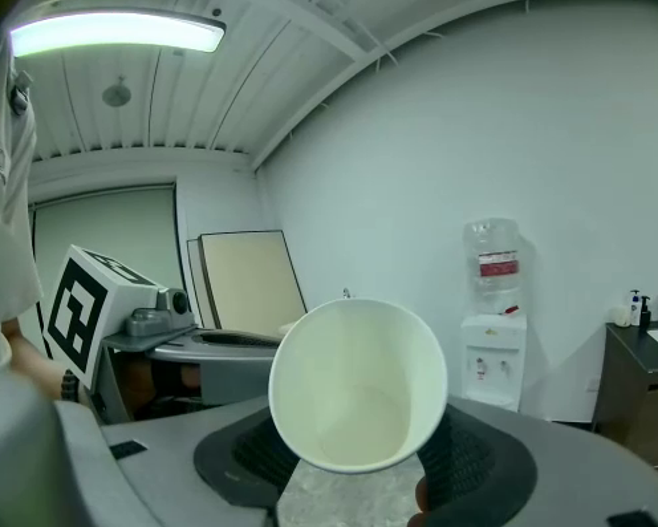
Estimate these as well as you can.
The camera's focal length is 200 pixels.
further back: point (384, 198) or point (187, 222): Point (187, 222)
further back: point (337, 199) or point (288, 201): Point (288, 201)
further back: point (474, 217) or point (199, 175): Point (199, 175)
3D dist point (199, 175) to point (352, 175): 1.90 metres
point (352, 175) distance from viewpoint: 1.53 metres
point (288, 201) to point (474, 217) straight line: 1.82 metres
